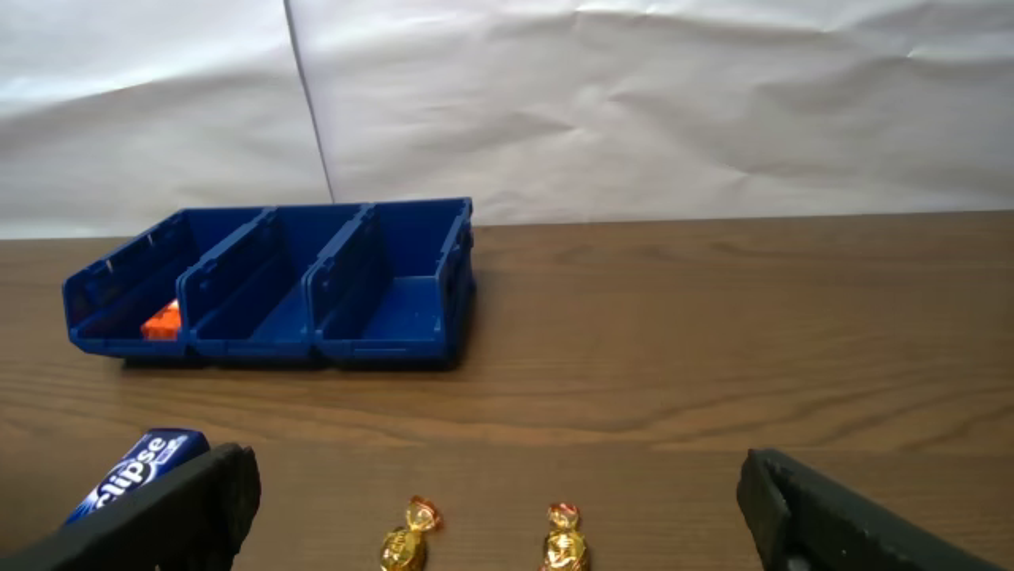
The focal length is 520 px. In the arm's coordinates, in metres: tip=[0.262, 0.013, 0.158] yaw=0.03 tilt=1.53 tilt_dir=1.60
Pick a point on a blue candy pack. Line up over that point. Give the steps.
Blue candy pack: at (167, 446)
Spot straight below the gripper: below the image
Error right in the image ≈ -0.218 m
Error up in the image ≈ 0.146 m
Image right, in the arm's axes = (cos(yaw), sin(yaw)) = (cos(0.03), sin(0.03)) = (1.000, 0.030)
Image up, in the arm's axes = (-sin(yaw), cos(yaw)) = (-0.030, 1.000)
Move = error right × image right + error up × image up = -0.218 × (1.000, 0.030) + 0.146 × (-0.030, 1.000) = (-0.222, 0.139) m
Target = tip + move = (0.262, 0.013) + (-0.222, 0.139) = (0.040, 0.152) m
Distance to move = √((-0.222)² + 0.139²) = 0.262 m
Lined up before the move (within 0.02 m)? 0.262 ≥ 0.02, so no
